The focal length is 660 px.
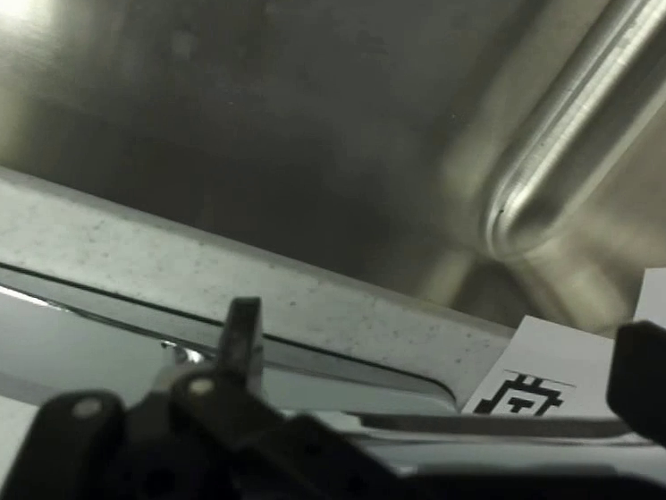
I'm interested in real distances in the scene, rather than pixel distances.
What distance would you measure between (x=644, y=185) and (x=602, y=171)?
0.096 ft

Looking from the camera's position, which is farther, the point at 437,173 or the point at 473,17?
the point at 437,173

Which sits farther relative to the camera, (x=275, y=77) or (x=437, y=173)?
(x=437, y=173)

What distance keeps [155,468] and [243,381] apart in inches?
0.85

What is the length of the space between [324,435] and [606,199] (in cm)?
35.1

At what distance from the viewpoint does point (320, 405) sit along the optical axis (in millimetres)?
301

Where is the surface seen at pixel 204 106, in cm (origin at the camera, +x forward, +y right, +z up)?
(38.2, -7.6, 8.4)

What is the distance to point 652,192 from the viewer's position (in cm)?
37.0

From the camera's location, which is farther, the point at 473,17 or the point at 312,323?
the point at 473,17

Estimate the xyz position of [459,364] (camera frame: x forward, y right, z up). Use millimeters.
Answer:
(318, 61, -55)

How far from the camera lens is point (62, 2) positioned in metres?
0.333

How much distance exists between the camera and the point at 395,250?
17.63 inches

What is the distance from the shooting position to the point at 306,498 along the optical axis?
84 millimetres

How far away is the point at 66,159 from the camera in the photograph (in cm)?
34.9

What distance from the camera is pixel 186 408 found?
10.9cm

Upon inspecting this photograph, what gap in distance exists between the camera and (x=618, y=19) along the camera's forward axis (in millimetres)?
384

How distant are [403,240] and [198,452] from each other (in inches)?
13.72

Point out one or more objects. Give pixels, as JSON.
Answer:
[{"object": "nozzle", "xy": [536, 454]}]
